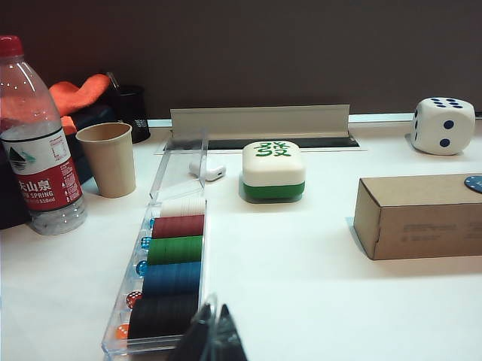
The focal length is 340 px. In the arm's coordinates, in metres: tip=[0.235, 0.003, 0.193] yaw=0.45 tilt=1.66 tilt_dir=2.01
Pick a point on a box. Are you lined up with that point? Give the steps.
Box: pixel (419, 216)
Where the gripper would land if lowered straight down: below the image
Gap right in the image ≈ 0.173 m
Gap up in the image ≈ 0.232 m
Image right, in the arm's axes = (cos(yaw), sin(yaw)) = (cos(0.45), sin(0.45)) = (0.900, 0.435)
Image up, in the arm's axes = (-sin(yaw), cos(yaw)) = (-0.435, 0.900)
Move = gap right × image right + gap up × image up = 0.173 × (0.900, 0.435) + 0.232 × (-0.435, 0.900) = (0.055, 0.284) m
New position = tip + move = (0.235, 0.003) + (0.055, 0.284) = (0.290, 0.287) m
Length of the move = √(0.055² + 0.284²) = 0.289 m
Lined up (within 0.02 m)? 0.289 ≥ 0.02, so no
